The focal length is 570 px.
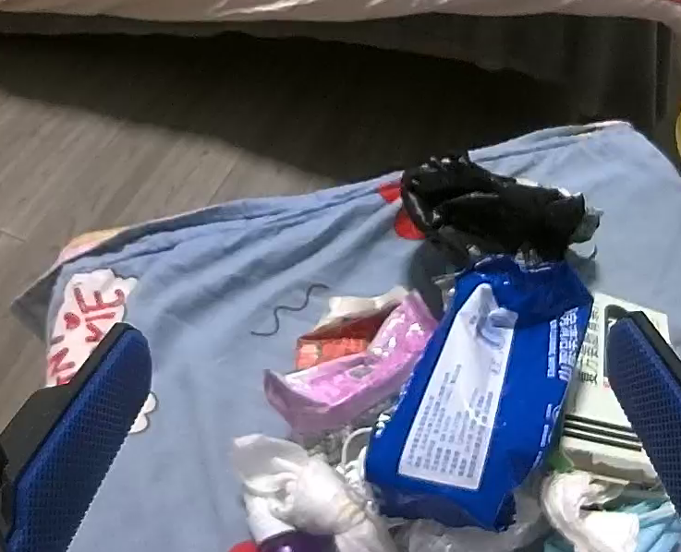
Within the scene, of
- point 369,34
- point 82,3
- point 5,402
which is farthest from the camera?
point 82,3

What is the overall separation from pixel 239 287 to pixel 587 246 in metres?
0.257

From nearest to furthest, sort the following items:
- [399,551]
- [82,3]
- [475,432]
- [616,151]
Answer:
[475,432], [399,551], [616,151], [82,3]

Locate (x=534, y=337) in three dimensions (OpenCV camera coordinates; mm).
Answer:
(97, 33, 275)

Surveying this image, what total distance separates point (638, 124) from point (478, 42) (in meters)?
0.251

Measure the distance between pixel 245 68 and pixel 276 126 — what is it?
0.602 ft

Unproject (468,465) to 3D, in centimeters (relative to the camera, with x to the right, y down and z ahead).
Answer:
(5.2, 8.2, 23.0)

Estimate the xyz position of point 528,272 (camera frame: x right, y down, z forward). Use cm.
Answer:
(10.0, 0.0, 29.6)

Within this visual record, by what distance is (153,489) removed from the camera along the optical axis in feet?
1.006

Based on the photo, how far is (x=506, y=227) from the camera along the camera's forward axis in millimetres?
346

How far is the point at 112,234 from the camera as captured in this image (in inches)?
16.44

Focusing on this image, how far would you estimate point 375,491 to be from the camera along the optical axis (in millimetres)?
254

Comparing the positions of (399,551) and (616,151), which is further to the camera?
(616,151)

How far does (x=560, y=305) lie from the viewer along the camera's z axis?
284 millimetres

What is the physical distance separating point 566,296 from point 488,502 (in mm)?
119

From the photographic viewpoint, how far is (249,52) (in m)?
1.002

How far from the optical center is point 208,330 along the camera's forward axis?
0.374 m

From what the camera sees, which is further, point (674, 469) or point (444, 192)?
point (444, 192)

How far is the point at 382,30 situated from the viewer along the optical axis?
2.307 ft

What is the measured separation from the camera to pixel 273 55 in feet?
3.245

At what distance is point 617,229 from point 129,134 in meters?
0.767

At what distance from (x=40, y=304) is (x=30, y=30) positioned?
2.832 feet

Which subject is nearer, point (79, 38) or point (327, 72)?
point (327, 72)
